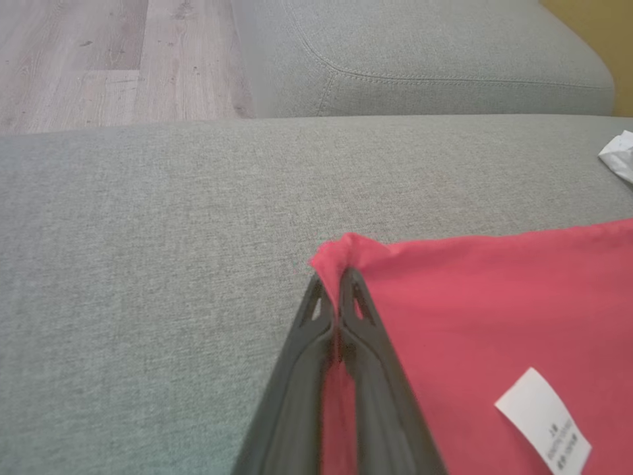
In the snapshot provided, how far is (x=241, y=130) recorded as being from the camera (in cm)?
22.9

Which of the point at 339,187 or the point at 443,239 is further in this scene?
the point at 339,187

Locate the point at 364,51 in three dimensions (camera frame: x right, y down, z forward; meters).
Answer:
(0.056, -0.217, 0.379)

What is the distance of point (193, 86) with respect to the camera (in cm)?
86.2

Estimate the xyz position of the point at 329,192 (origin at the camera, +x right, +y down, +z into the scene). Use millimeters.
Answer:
(8, -26, 191)

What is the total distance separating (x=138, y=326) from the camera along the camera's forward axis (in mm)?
132

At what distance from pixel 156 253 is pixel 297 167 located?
9.5 cm

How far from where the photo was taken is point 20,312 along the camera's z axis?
13.2 cm

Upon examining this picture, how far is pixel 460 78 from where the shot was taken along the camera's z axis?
39.6 centimetres

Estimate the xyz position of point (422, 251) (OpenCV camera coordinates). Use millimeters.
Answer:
(52, 7, 153)

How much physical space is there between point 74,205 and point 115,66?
0.916 metres

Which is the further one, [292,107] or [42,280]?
[292,107]

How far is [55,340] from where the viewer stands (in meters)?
0.126

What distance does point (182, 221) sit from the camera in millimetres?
167

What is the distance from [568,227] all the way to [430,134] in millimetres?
119

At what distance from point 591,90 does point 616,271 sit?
447 mm

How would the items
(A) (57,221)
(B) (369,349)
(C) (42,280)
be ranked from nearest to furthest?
1. (B) (369,349)
2. (C) (42,280)
3. (A) (57,221)

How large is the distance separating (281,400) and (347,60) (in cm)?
39.6

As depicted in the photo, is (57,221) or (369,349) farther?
(57,221)

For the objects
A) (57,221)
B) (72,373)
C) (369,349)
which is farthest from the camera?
(57,221)

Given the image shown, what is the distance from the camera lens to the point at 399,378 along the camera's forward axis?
2.52 inches

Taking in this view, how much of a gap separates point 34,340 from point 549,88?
1.935ft

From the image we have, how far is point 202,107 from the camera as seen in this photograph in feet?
2.683
